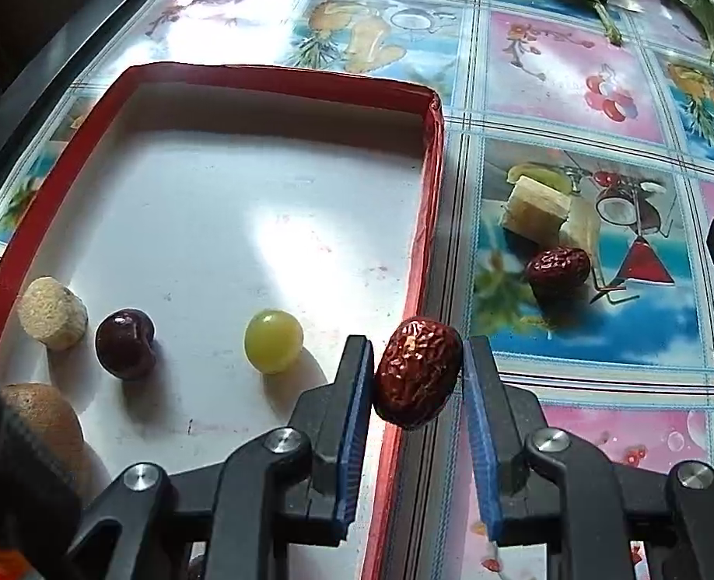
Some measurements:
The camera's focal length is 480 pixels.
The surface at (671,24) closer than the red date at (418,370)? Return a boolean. False
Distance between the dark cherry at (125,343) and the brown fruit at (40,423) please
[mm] That's roughly 51 millimetres.
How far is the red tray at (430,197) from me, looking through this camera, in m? Depth: 0.202 metres.
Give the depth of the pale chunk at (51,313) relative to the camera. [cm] Its depth is about 19.0 centimetres.
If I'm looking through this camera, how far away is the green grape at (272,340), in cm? The camera is 18.4 centimetres from the green grape at (272,340).
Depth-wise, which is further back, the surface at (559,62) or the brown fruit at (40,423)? I think the surface at (559,62).
